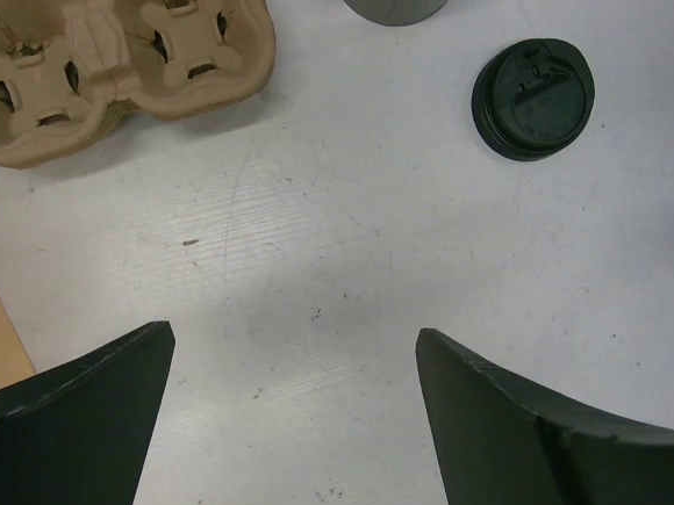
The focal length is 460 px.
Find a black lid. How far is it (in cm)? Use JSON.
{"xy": [533, 93], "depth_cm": 34.1}
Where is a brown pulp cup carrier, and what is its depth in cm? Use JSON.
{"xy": [40, 76], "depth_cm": 30.7}
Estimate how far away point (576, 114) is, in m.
0.34
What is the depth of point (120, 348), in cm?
11.6
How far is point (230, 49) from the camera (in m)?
0.32
